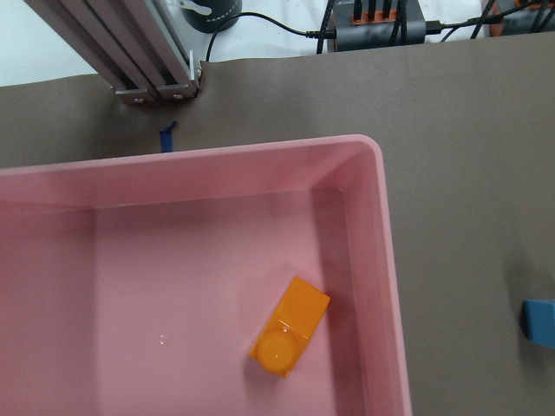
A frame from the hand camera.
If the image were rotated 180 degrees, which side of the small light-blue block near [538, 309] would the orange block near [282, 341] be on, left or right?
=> right
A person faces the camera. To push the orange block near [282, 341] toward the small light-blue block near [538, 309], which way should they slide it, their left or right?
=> left
